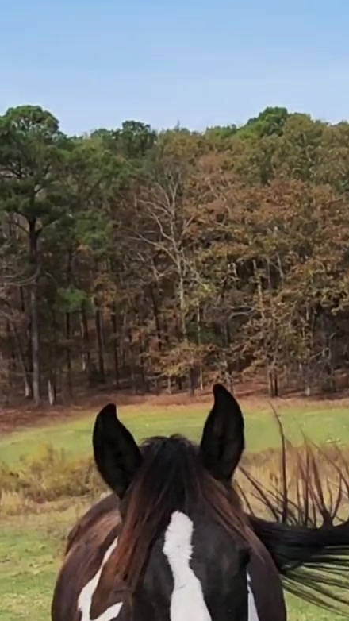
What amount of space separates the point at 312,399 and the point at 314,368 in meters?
0.28

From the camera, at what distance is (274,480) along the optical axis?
11.4ft

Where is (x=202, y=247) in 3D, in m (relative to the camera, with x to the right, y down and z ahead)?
(0.17, -0.38, 5.77)

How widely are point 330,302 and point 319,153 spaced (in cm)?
232

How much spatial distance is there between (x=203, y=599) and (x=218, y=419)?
0.45m

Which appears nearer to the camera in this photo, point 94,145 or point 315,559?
point 315,559

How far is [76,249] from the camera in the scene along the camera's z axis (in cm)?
543

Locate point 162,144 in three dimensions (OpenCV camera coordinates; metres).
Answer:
(-0.07, -0.98, 5.75)

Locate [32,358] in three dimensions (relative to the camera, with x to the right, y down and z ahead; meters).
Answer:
(-0.78, 0.26, 5.01)

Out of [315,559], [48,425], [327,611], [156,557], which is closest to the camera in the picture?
[156,557]

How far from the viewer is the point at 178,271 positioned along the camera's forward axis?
5289mm

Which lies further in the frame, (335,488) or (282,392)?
(282,392)

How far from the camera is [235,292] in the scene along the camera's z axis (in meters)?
5.78

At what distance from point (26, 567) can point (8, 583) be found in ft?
0.82

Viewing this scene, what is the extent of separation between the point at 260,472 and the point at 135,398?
934 millimetres

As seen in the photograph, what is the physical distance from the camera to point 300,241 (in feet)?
21.5

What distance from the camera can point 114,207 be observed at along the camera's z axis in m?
5.55

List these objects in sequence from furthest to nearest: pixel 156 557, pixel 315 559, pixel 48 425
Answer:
pixel 48 425
pixel 315 559
pixel 156 557

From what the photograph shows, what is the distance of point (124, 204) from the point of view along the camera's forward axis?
540 centimetres

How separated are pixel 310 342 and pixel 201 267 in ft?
3.01

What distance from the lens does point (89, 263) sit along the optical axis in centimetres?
546

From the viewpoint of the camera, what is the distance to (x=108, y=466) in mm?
2017

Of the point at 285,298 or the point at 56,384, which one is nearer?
the point at 56,384
